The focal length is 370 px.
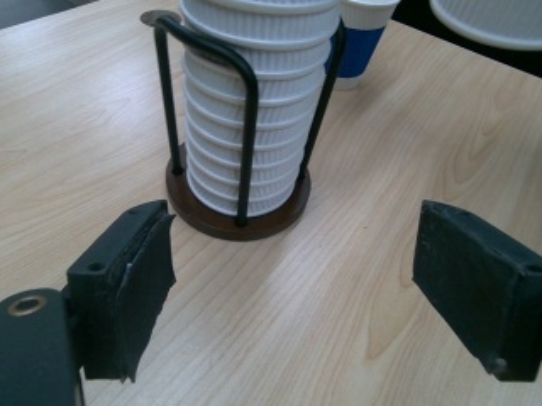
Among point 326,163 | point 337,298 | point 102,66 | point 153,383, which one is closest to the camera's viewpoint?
point 153,383

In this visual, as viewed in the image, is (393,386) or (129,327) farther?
(393,386)

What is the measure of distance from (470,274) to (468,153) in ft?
1.02

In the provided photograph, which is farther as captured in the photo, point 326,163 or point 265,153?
point 326,163

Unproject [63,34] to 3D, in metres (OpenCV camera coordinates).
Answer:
(-0.227, -0.184, 0.389)

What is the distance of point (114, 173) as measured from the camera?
0.27m

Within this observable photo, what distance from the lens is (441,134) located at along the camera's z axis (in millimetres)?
364

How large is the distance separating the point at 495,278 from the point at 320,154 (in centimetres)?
25.3

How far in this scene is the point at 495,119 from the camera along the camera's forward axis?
1.297ft

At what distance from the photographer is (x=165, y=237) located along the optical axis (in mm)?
92

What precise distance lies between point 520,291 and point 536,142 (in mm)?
386

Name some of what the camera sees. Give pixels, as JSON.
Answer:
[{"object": "black wire holder", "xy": [246, 119]}]

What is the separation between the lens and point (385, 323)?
225 mm

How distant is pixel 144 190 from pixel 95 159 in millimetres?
50

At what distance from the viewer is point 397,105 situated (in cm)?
38.7

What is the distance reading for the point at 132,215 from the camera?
87 millimetres

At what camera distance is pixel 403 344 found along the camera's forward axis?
0.22 meters

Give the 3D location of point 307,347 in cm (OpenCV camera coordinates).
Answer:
(2.0, 8.2, 20.9)
